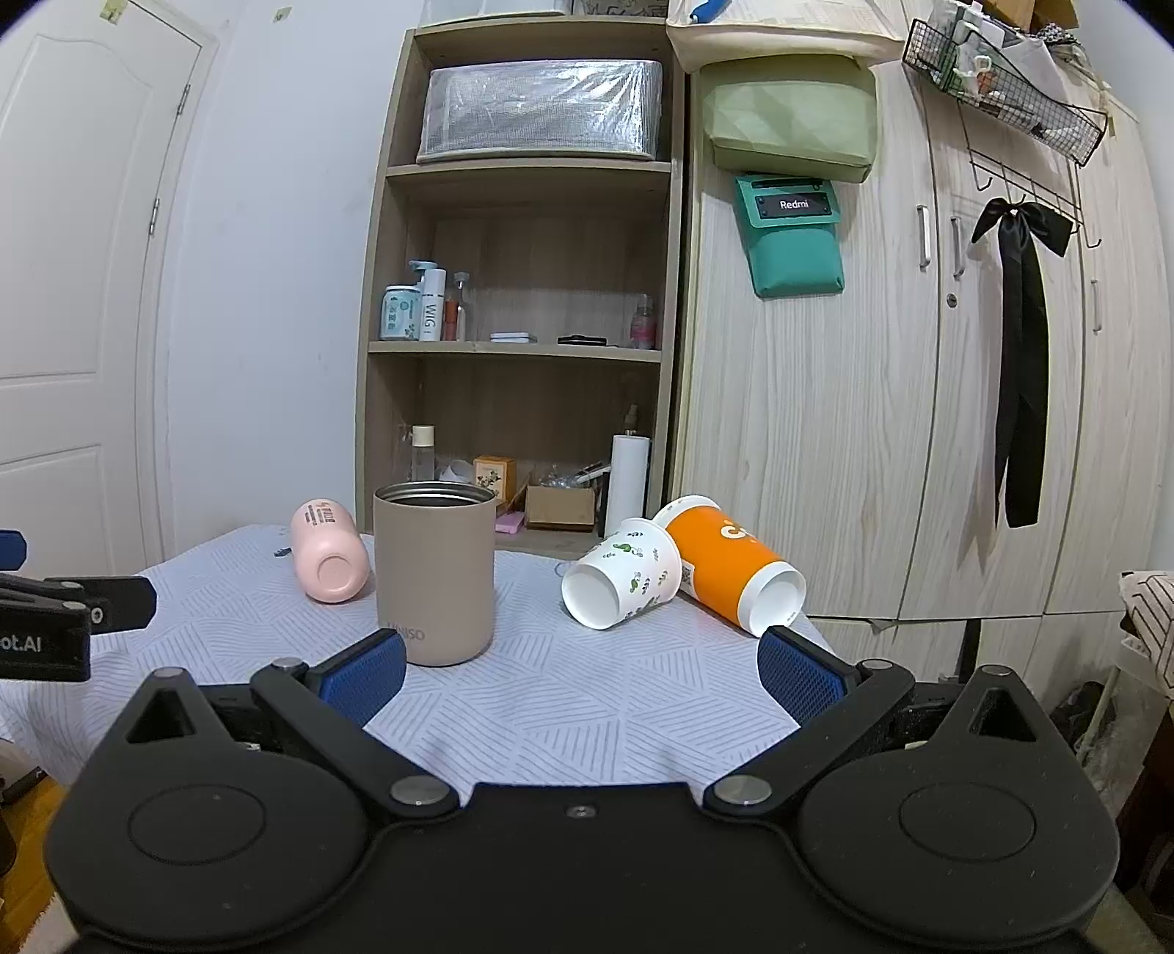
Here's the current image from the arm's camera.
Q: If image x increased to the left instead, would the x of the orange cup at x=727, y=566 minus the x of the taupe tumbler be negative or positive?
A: negative
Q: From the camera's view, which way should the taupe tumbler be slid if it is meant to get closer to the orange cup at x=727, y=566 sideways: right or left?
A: right
